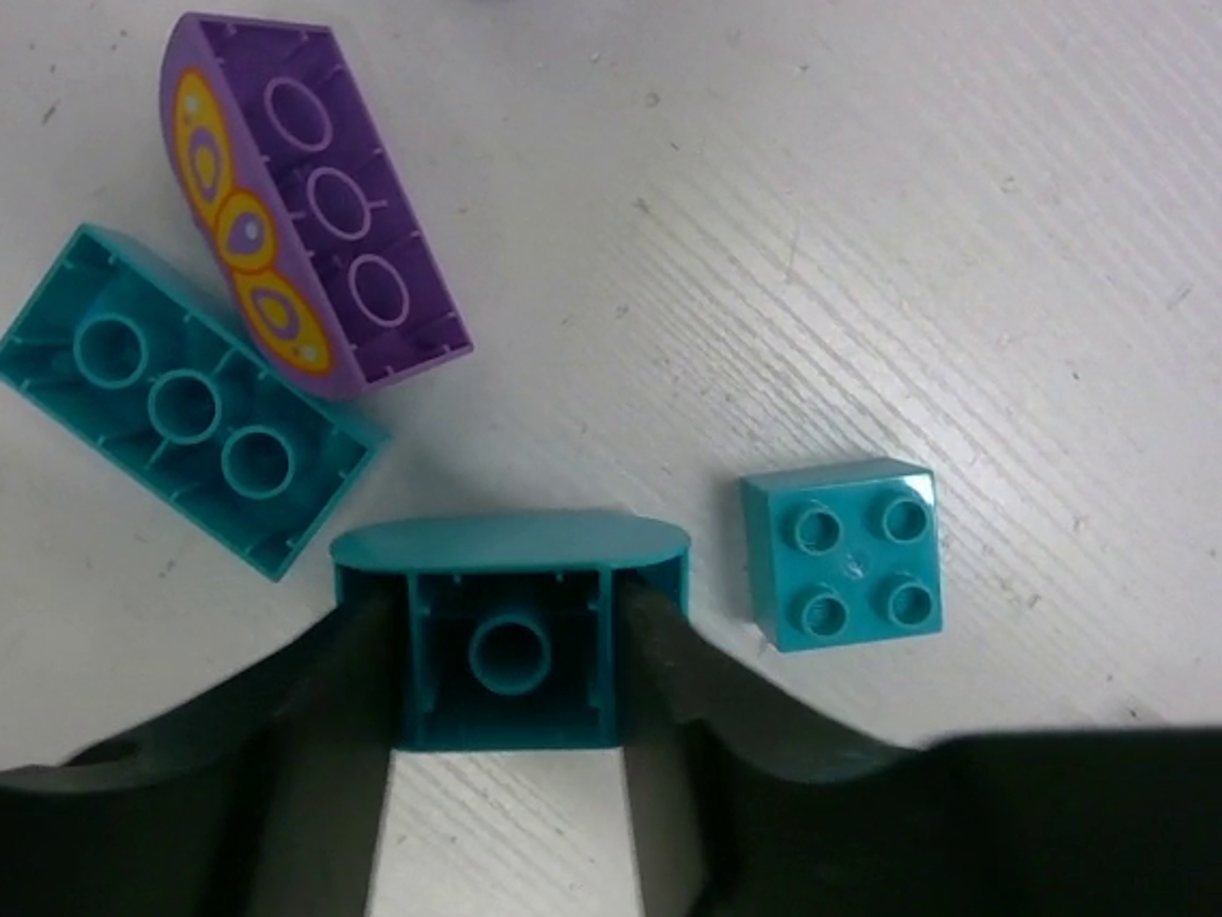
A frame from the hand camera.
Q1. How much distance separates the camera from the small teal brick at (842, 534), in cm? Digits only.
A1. 15.2

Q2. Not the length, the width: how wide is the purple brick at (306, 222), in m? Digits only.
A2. 0.035

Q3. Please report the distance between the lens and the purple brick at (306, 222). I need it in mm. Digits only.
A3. 139

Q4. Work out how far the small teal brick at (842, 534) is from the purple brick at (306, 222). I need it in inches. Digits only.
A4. 4.2

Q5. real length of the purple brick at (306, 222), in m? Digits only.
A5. 0.063

